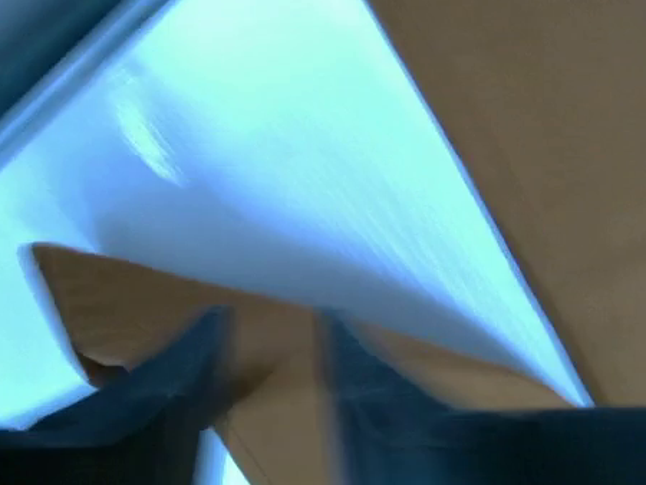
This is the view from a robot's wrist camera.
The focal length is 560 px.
<question>Depth check: which is nearer the camera, the fabric at column 276, row 449 or the spot at column 122, row 111?
[A] the fabric at column 276, row 449 [B] the spot at column 122, row 111</question>
<answer>[B] the spot at column 122, row 111</answer>
<question>Quick one: depth of the spot at column 320, row 224?
[A] 18.8cm [B] 27.1cm [C] 13.0cm [D] 9.0cm</question>
<answer>[B] 27.1cm</answer>
<question>How far is the spot at column 174, row 78 from me, looking through this camera?
[A] 12.7cm [B] 25.8cm</question>
<answer>[B] 25.8cm</answer>
<question>Estimate the distance that separates the spot at column 174, row 279 and the fabric at column 276, row 449.
[A] 11.1cm [B] 6.8cm [C] 18.1cm</question>
<answer>[A] 11.1cm</answer>
